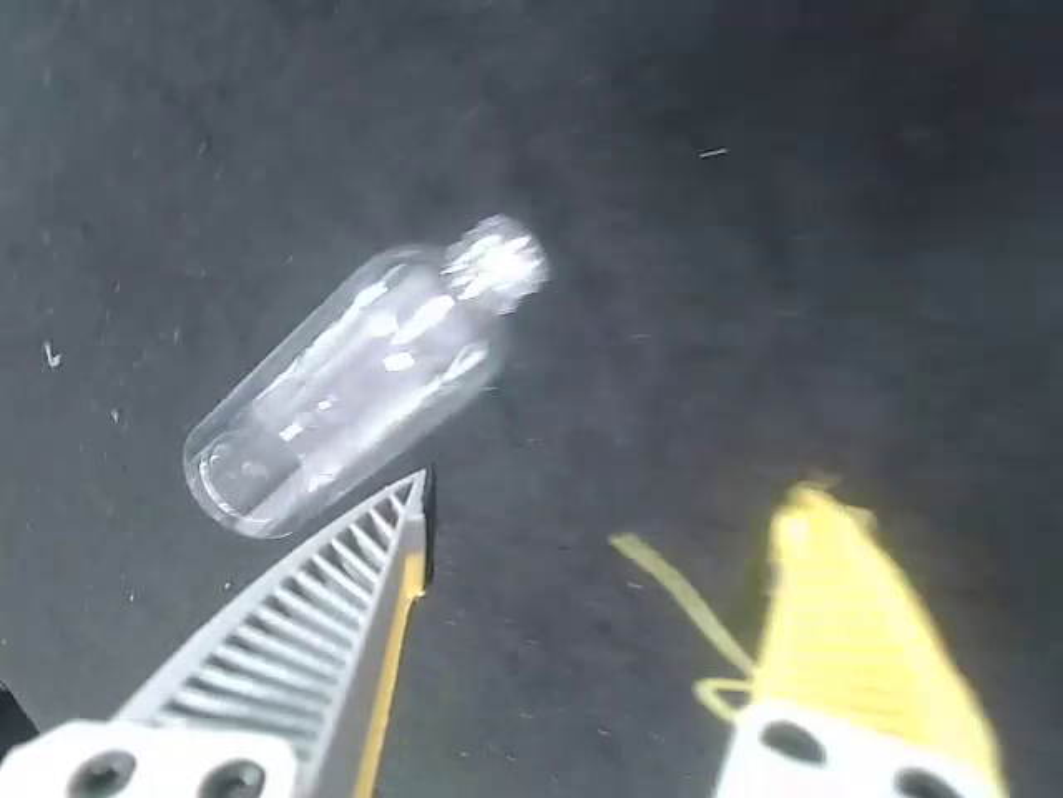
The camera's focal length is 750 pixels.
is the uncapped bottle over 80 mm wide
No.
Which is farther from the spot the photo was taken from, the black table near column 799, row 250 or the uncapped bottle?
The uncapped bottle.
